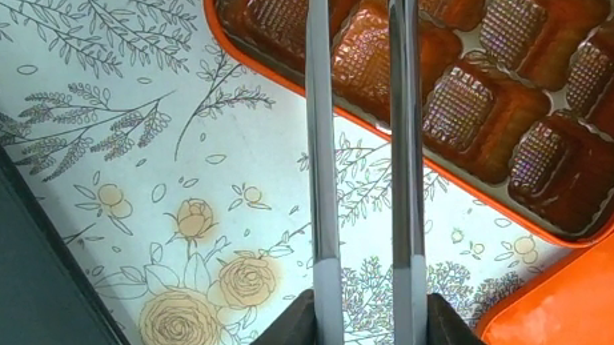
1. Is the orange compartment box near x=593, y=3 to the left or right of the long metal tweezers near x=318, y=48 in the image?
right
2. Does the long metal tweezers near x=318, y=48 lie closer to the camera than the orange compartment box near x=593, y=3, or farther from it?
closer
